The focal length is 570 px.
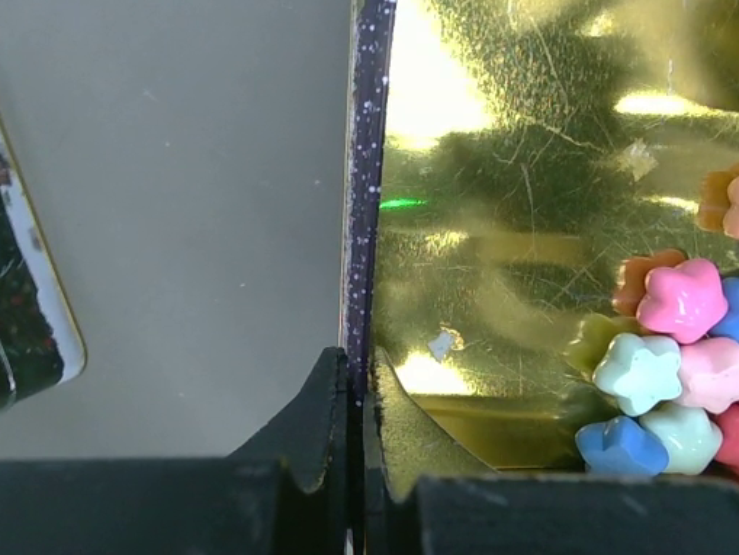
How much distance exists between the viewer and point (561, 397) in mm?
205

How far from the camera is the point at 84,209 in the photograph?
271 millimetres

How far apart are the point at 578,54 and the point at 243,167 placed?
14.0 cm

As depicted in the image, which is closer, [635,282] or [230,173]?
[635,282]

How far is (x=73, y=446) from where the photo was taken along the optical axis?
295 millimetres

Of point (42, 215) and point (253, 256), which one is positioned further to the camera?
point (42, 215)

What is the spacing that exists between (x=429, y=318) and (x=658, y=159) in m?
0.091

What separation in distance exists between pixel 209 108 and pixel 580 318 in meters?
0.175

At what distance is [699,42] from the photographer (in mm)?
177

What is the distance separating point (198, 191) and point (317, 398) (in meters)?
0.174

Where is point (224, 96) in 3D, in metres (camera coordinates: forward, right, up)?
(0.244, -0.063, 0.078)

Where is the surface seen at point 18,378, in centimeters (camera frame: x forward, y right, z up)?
(24.4, -15.5, -4.5)

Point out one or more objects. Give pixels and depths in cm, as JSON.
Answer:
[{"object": "gold-lined tin", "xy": [521, 157], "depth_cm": 18.6}]

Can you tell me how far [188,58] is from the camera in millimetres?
246

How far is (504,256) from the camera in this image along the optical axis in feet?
0.637

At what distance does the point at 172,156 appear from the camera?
0.255 metres

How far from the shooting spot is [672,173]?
7.32 inches
